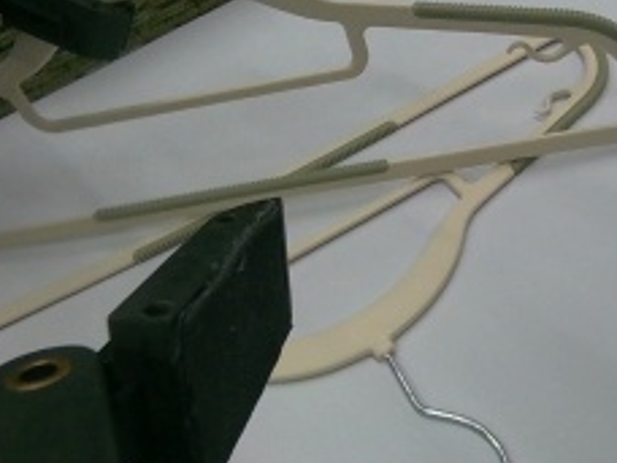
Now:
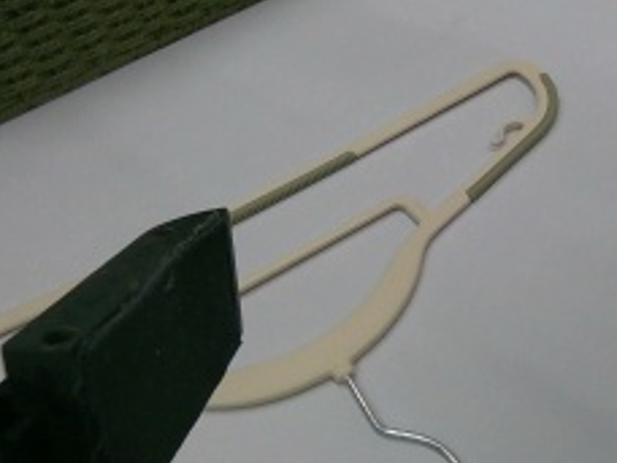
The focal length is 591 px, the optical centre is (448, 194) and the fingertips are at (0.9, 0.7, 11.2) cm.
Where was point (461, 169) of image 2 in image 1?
[505, 140]
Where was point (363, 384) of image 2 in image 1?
[403, 362]
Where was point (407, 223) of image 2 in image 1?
[448, 196]
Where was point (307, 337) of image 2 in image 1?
[348, 312]
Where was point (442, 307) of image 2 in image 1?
[484, 284]
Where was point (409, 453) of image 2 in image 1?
[451, 434]
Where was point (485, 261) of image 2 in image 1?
[529, 237]
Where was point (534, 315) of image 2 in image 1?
[579, 294]
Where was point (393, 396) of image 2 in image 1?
[434, 375]
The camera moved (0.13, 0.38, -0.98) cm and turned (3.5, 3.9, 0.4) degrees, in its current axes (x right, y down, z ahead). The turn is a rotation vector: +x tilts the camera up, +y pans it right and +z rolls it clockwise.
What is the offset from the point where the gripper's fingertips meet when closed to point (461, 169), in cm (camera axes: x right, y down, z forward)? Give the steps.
Same point in image 1: (505, 140)
Lens distortion: small
Without the rotation = (505, 140) rotated by (-3.5, -3.9, -0.4) degrees = (464, 176)
Disparity in y = 176 - 169 = 7 px, too small to triangulate
Estimated depth ≈ 32.3 cm
Right of the camera = (x - centre x) * depth / focal length = (461 - 448) * 32.3 / 591 = 0.7 cm
Down from the camera = (y - centre y) * depth / focal length = (169 - 194) * 32.3 / 591 = -1.4 cm
Offset = (right, down, depth) - fingertips = (0.7, -1.4, 32.3) - (0.9, 0.7, 11.2) = (-0.2, -2.1, 21.1) cm
Between the fingers? no
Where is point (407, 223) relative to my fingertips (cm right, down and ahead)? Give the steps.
Same point in image 1: (448, 196)
Lens distortion: small
Without the rotation = (448, 196) rotated by (-3.5, -3.9, -0.4) degrees = (408, 232)
Disparity in y = 232 - 223 = 9 px, too small to triangulate
Estimated depth ≈ 29.5 cm
Right of the camera = (x - centre x) * depth / focal length = (407 - 448) * 29.5 / 591 = -2.0 cm
Down from the camera = (y - centre y) * depth / focal length = (223 - 194) * 29.5 / 591 = 1.4 cm
Offset = (right, down, depth) - fingertips = (-2.0, 1.4, 29.5) - (0.9, 0.7, 11.2) = (-2.9, 0.7, 18.3) cm
Between the fingers? no
